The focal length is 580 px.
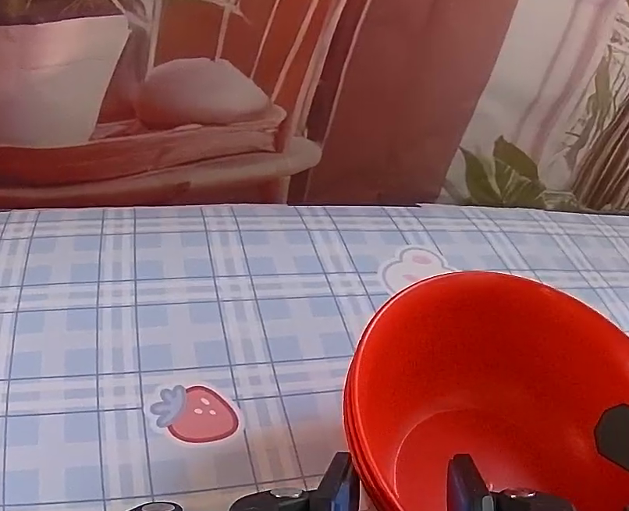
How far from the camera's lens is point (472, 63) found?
38.2 cm

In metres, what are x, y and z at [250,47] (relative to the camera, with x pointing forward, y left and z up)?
(0.338, 0.041, 0.126)

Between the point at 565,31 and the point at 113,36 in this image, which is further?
the point at 565,31

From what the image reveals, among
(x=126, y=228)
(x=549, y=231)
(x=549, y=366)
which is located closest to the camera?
(x=549, y=366)

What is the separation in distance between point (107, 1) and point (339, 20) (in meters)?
0.139

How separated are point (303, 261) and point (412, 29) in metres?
0.187

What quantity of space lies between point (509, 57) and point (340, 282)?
0.772 feet

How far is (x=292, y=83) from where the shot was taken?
364mm

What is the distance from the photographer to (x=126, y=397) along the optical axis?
0.618 ft

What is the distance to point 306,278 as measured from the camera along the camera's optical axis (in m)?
0.253

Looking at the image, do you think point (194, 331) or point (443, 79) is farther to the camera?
point (443, 79)

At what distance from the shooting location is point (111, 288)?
227mm

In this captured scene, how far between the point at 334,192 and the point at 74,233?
0.747 ft

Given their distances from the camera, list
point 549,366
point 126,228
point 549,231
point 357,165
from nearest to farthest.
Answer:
point 549,366 → point 126,228 → point 549,231 → point 357,165

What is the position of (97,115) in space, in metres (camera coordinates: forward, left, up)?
(0.331, 0.132, 0.086)

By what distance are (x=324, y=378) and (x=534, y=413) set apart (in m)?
0.079

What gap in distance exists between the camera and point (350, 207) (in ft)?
1.006

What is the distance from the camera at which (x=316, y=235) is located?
279 millimetres

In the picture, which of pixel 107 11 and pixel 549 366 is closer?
pixel 549 366

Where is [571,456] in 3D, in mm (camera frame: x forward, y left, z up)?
(189, -92, -72)

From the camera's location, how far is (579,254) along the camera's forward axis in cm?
31.5

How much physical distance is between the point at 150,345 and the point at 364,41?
0.788 feet

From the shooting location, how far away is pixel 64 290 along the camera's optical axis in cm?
22.0
